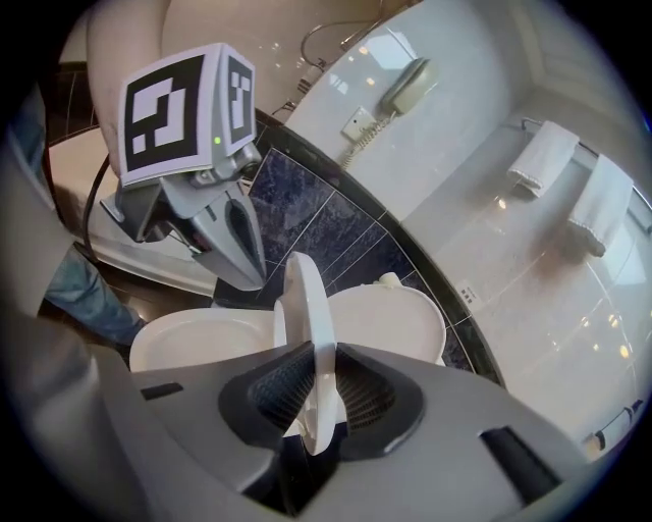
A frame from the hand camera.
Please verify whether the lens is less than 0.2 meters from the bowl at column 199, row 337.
No
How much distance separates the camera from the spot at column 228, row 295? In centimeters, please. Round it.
77 centimeters
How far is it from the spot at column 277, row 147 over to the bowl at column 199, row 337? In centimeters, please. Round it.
63 centimeters
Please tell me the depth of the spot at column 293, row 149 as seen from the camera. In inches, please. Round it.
14 inches
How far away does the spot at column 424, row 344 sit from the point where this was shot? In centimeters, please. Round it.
29 centimeters
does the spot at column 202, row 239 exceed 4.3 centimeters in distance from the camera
Yes
